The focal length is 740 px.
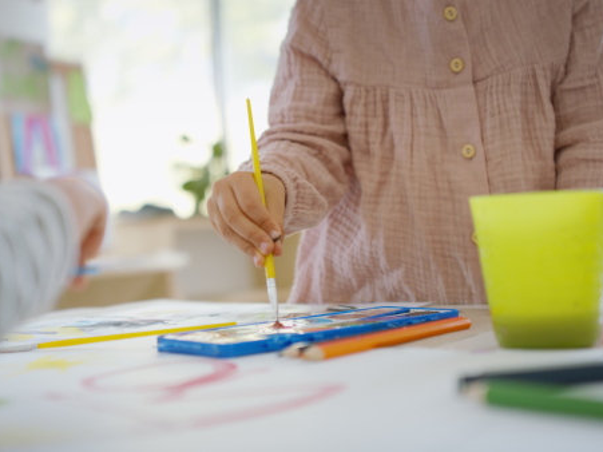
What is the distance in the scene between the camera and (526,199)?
0.47 m

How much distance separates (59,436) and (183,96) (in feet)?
10.1

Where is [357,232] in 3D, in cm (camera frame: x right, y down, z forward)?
(8, 1, 105)

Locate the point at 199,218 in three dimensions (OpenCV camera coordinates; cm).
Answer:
(-40, -3, 292)

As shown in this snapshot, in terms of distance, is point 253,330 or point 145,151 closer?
point 253,330

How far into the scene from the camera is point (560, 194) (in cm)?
47

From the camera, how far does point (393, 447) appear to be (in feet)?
0.97

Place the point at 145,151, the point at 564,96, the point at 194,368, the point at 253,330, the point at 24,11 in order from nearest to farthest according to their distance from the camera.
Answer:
the point at 194,368 → the point at 253,330 → the point at 564,96 → the point at 24,11 → the point at 145,151

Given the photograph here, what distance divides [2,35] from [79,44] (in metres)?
0.49

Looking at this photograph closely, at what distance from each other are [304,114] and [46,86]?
1842 mm

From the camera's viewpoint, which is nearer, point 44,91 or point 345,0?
point 345,0

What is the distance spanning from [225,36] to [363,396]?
128 inches

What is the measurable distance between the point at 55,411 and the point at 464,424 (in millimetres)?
207

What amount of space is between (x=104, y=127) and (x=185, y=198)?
0.45 metres

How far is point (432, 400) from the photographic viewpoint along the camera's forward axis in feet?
1.21

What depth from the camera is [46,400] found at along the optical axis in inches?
16.0

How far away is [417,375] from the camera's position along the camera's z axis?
430mm

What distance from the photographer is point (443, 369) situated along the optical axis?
1.45 feet

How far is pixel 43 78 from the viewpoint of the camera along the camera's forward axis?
2.58 m

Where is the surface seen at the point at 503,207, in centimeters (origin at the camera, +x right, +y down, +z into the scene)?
(13, -1, 48)

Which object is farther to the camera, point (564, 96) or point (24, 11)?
point (24, 11)

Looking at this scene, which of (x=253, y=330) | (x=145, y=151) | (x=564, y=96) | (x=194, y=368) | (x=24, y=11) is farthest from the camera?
(x=145, y=151)

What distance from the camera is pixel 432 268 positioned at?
996 millimetres
